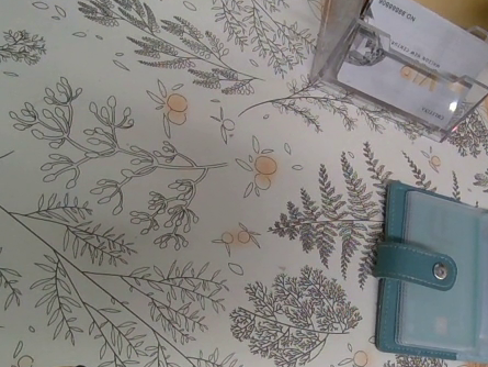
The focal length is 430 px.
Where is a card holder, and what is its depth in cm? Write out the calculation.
Location: (476, 285)
Endpoints: (469, 359), (485, 210)
Size in the image = sqrt((485 - 469)^2 + (359 - 210)^2) = 150 px
Physical size ≈ 10.0 cm
Distance from the camera = focal length * physical size / size in the image = 430 * 10.0 / 150 = 28.7 cm
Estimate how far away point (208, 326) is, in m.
0.212
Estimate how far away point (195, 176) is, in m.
0.224
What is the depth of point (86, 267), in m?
0.195
